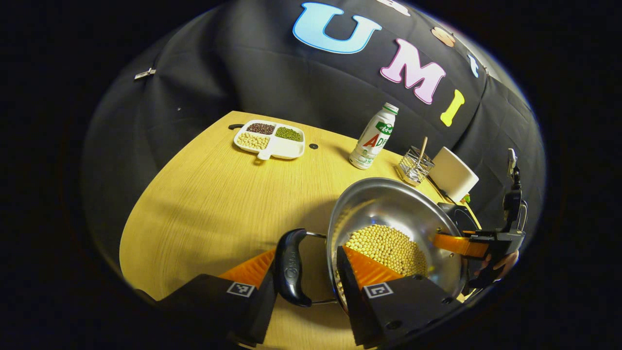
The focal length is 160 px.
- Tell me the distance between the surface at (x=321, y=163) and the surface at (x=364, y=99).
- 0.394 m
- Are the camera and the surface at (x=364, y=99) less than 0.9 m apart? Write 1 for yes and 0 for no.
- 1
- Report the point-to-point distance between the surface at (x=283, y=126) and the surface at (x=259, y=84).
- 0.218 m
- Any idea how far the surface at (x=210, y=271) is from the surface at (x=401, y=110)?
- 0.781 m
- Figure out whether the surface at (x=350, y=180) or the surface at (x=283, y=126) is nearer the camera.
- The surface at (x=350, y=180)
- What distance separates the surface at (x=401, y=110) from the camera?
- 0.521 m
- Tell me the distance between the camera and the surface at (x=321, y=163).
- 0.365 m
